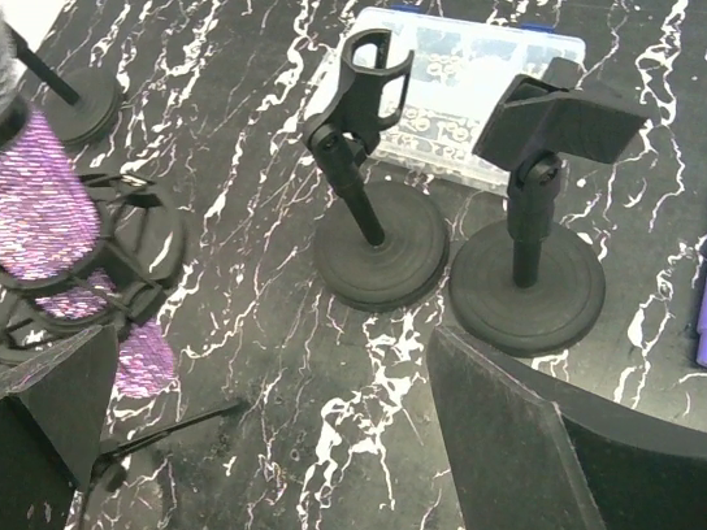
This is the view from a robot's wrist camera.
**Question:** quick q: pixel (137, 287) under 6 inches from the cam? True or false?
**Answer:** false

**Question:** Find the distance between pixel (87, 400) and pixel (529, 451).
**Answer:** Straight line: 3.6 inches.

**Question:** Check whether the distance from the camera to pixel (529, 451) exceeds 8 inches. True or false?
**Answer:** false

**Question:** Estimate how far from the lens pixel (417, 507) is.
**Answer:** It's roughly 16.3 inches from the lens.

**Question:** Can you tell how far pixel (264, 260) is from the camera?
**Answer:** The camera is 20.2 inches from pixel (264, 260).

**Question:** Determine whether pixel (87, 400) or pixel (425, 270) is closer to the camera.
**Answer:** Pixel (87, 400) is closer.

